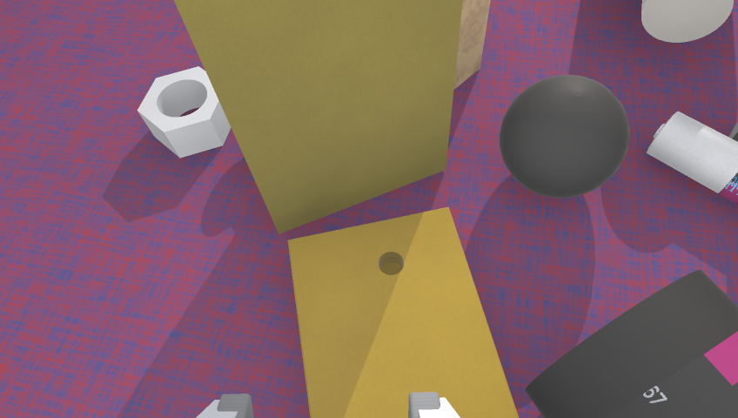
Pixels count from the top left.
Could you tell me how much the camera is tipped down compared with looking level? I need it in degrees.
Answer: 58°
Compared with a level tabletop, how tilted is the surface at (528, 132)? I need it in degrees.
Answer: 51°
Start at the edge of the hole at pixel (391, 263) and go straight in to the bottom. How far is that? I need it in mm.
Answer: 8 millimeters
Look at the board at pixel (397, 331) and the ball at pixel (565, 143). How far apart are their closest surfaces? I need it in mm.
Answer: 26 millimeters
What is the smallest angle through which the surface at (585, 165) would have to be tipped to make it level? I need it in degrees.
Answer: 63°
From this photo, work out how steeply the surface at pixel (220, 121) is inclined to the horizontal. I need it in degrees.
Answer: 90°
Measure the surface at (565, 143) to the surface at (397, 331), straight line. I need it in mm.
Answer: 79 millimeters
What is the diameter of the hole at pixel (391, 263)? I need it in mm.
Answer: 9 millimeters
